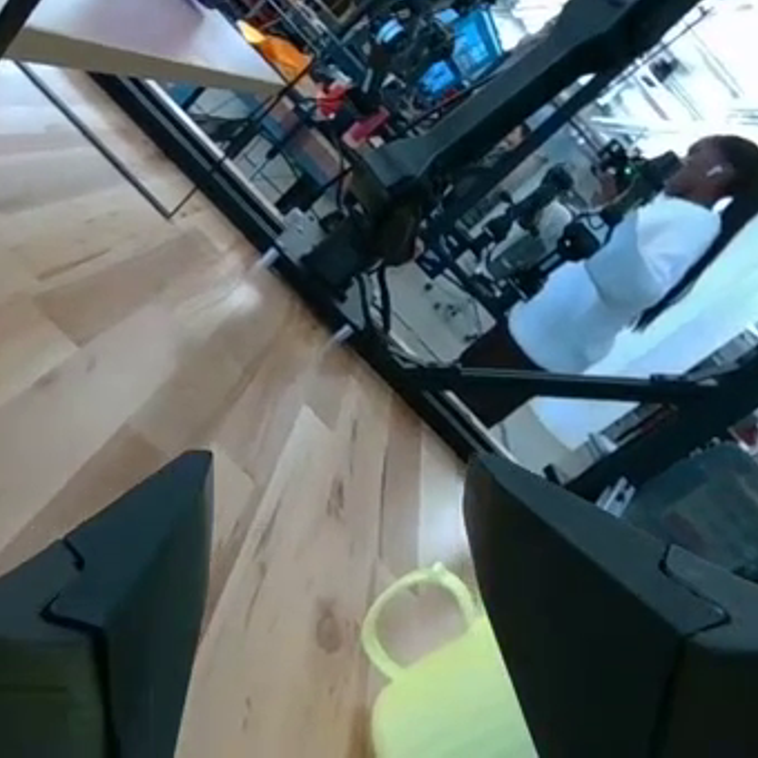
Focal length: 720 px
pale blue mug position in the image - can't see any pale blue mug
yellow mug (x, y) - 446,667
